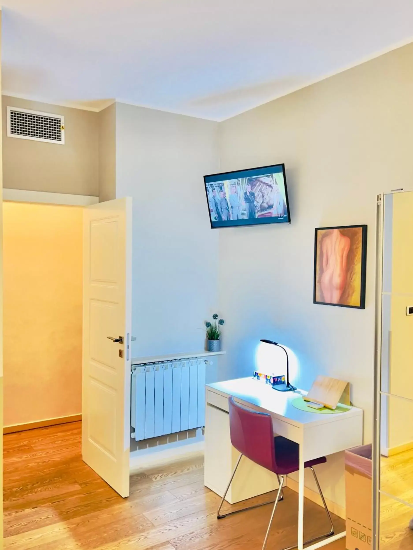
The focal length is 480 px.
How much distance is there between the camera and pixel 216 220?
3.91 metres

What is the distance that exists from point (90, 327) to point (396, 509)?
2.39 meters

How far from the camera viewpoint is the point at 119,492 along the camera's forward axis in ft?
10.5

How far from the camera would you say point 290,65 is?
2.88m

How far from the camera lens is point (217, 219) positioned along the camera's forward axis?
3890mm

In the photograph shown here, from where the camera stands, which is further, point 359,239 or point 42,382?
point 42,382

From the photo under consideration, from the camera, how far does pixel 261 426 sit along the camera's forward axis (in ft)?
8.62

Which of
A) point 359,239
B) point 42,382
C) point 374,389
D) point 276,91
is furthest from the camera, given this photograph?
point 42,382

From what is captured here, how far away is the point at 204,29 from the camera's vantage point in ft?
8.01

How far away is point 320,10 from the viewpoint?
88.1 inches

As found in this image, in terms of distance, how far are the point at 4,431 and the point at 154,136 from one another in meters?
3.03

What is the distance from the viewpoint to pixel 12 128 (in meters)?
3.43

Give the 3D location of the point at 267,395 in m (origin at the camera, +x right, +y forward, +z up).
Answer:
(0.40, 3.13, -0.78)

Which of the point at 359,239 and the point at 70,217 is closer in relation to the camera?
the point at 359,239

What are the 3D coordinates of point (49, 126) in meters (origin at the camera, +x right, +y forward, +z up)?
(-1.14, 3.56, 1.08)

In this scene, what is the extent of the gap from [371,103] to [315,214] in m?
0.74

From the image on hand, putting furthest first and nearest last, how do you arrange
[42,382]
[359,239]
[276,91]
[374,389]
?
[42,382] → [276,91] → [359,239] → [374,389]

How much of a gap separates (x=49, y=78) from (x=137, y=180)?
906 mm

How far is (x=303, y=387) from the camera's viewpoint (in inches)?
128

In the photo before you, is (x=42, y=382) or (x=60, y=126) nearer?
(x=60, y=126)

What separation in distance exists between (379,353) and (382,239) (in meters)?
0.53

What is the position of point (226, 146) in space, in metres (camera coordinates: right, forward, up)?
(0.16, 3.98, 1.06)

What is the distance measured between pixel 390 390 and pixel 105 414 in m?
2.03
